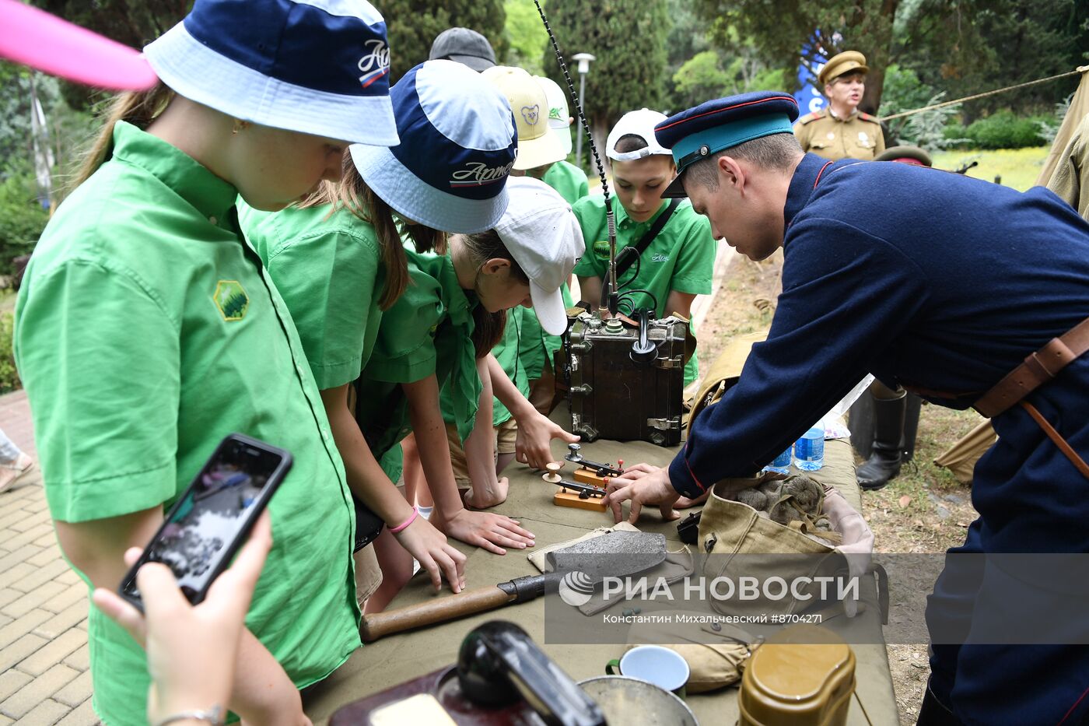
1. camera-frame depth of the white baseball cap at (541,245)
134 centimetres
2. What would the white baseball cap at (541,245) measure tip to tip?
23 centimetres
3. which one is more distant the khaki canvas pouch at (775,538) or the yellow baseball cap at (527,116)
the yellow baseball cap
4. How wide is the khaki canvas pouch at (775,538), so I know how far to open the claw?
23 centimetres
